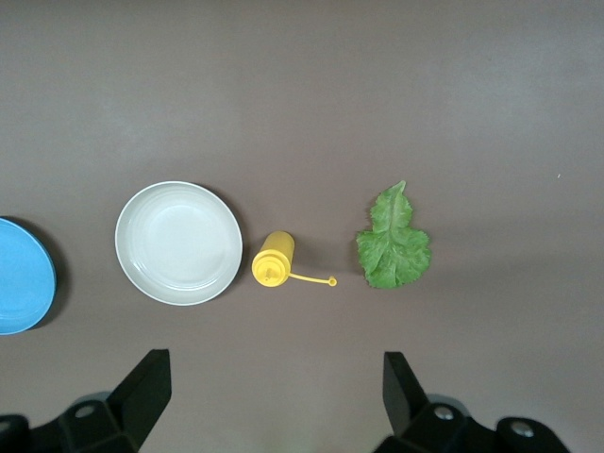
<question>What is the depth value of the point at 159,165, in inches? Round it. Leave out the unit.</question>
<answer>22</answer>
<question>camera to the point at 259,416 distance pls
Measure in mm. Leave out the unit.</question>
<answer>646</answer>
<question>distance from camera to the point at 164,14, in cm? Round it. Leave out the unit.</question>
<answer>53</answer>
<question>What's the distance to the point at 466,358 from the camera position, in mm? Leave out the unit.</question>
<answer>620</answer>
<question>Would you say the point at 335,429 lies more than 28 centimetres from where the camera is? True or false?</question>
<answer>True.</answer>
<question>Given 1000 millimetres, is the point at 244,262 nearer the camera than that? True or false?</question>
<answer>True.</answer>
